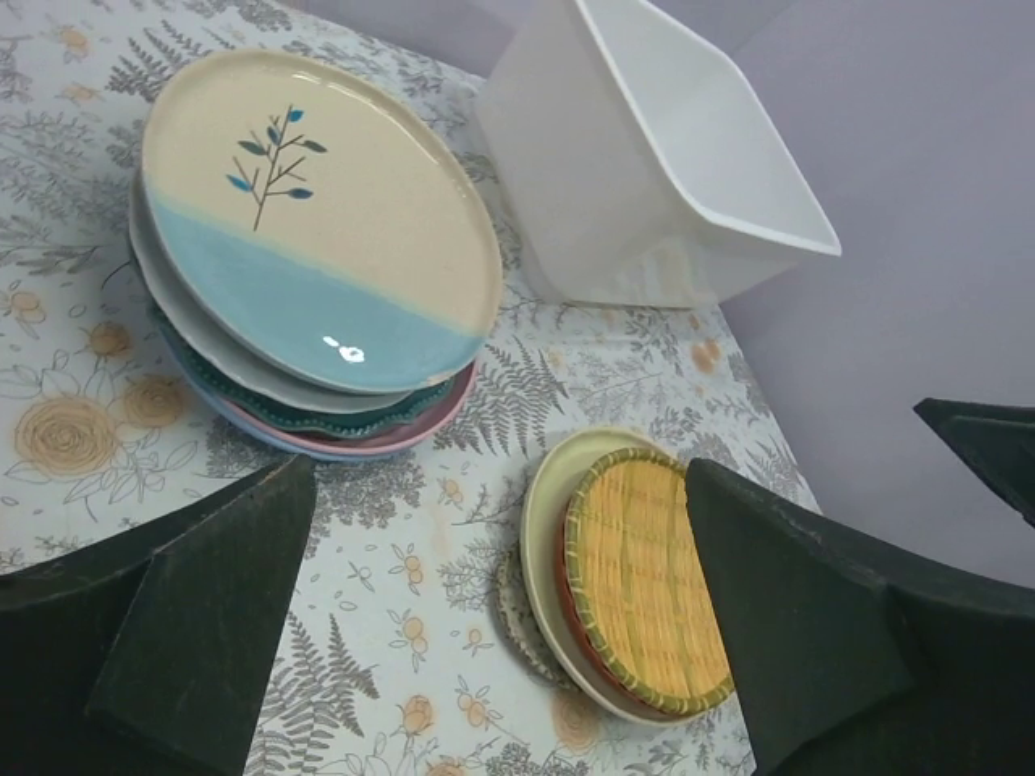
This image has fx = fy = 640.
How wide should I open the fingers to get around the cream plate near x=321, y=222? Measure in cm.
20.2 centimetres
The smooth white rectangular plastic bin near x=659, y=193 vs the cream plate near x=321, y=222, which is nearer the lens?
The cream plate
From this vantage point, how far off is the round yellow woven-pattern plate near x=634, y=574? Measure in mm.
436 millimetres
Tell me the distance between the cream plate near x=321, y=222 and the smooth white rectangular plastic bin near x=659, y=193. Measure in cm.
24.2 centimetres
